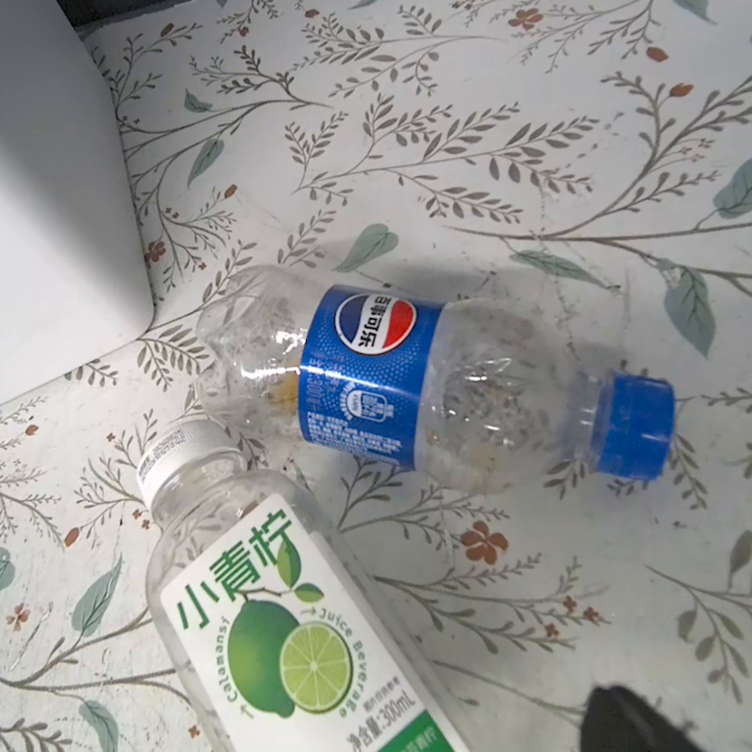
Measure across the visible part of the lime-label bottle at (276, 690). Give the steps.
Actual span ≈ 6.2 cm
Opposite edges: (208, 734), (384, 621)
Span in the image = sqrt((384 - 208)^2 + (734 - 621)^2) = 209 px
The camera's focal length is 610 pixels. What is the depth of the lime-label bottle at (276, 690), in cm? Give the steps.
Distance from the camera = focal length * actual span / span in the image = 610 * 6.2 / 209 = 18.1 cm
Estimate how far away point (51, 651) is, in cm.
25.3
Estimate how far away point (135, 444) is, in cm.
28.1
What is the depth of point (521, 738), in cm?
19.0
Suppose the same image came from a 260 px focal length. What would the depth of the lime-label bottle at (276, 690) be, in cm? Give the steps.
Distance from the camera = focal length * actual span / span in the image = 260 * 6.2 / 209 = 7.7 cm
